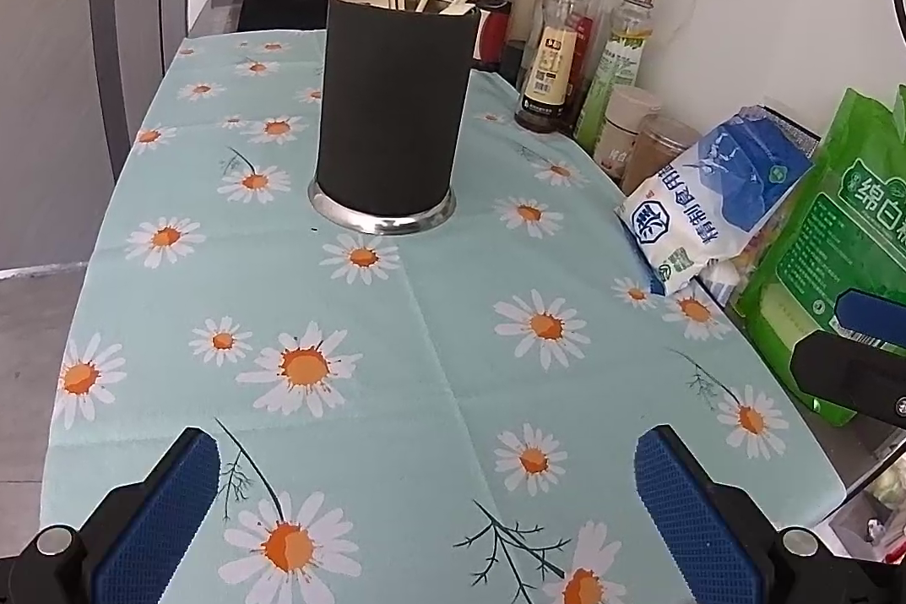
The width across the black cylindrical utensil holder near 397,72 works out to 9.9 centimetres.
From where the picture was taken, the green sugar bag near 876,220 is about 25.9 centimetres away.
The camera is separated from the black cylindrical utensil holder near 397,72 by 31.3 centimetres.
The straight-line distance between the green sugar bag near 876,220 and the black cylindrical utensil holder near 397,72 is 34.3 centimetres.
